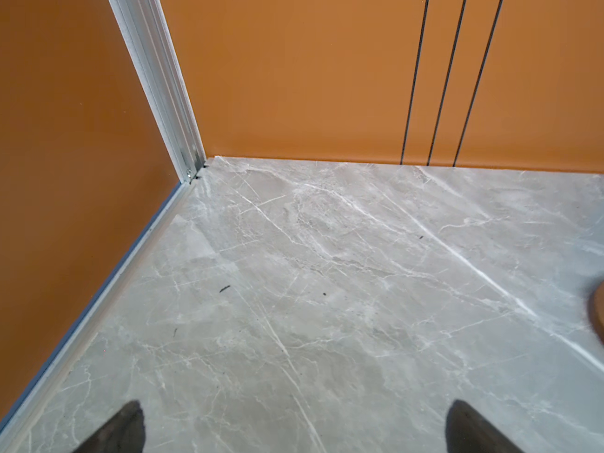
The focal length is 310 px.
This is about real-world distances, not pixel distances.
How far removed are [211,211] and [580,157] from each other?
0.486 meters

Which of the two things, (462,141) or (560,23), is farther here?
(462,141)

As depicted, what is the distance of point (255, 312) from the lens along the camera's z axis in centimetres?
29.4

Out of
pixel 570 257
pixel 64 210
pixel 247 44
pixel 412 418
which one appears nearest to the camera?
pixel 412 418

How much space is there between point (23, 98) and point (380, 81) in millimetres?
384

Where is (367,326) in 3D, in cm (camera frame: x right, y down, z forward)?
(5.8, 8.3, 27.5)

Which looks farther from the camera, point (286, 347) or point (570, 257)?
point (570, 257)

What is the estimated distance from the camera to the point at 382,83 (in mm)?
414

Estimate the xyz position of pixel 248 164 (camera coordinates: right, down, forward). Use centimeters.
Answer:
(-8.1, -8.6, 47.4)

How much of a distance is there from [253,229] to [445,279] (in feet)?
0.703

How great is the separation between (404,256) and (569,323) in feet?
0.465

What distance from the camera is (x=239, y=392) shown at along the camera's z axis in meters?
0.243

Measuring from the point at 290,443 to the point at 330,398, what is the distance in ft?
0.136

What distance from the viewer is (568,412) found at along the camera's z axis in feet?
0.710

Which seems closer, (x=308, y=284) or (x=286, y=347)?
(x=286, y=347)

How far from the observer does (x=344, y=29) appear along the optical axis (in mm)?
383

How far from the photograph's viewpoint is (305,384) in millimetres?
243

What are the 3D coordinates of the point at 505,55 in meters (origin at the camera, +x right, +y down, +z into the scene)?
(0.231, -0.181, 0.369)

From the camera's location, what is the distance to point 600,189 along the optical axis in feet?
1.239

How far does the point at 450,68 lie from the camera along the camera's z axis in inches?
15.28

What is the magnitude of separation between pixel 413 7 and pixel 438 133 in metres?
0.147

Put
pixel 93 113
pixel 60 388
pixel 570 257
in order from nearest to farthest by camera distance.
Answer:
pixel 60 388 → pixel 570 257 → pixel 93 113

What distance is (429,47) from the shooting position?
378 millimetres
